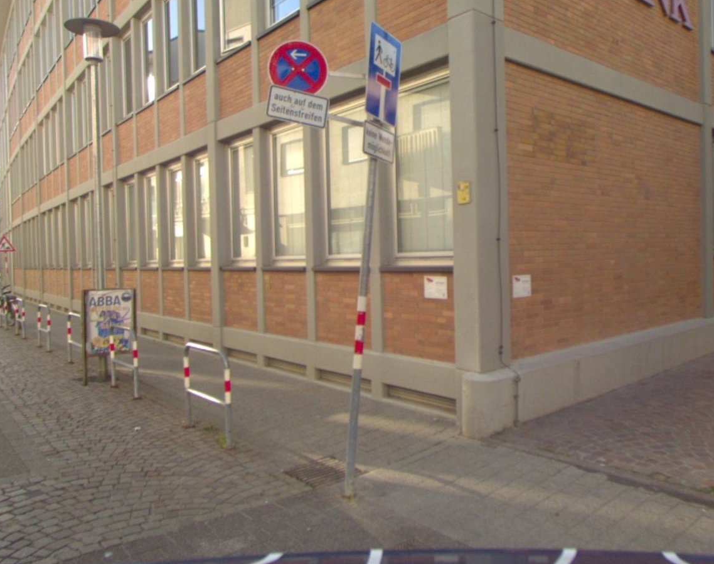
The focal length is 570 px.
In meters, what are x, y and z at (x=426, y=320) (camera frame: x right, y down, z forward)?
(0.70, 0.37, 5.58)

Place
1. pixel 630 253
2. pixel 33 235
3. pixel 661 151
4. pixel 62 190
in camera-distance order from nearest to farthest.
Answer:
pixel 630 253
pixel 661 151
pixel 62 190
pixel 33 235

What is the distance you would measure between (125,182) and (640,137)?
33.3 ft

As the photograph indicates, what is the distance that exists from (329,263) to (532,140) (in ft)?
9.14

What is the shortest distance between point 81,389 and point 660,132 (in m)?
8.34

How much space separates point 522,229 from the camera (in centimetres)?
552

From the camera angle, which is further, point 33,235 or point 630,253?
point 33,235

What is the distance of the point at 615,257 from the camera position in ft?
21.8

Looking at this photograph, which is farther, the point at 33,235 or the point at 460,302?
the point at 33,235

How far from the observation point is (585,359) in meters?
6.22

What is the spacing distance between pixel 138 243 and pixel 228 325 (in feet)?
14.0

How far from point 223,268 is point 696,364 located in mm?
6975

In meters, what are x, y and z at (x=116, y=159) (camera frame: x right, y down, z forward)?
(-5.30, -2.72, 12.80)

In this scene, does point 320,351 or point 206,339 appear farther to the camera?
point 206,339

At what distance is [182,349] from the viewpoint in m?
10.5

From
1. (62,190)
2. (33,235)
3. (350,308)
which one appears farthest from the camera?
(33,235)

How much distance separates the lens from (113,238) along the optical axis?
1400 centimetres

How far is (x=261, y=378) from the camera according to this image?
8.05 m

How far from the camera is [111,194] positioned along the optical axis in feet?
43.5

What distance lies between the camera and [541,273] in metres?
5.75

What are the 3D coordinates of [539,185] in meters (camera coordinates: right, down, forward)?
(1.86, -0.98, 5.68)

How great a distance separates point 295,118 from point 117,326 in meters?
5.22

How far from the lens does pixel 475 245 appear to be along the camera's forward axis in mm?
4973
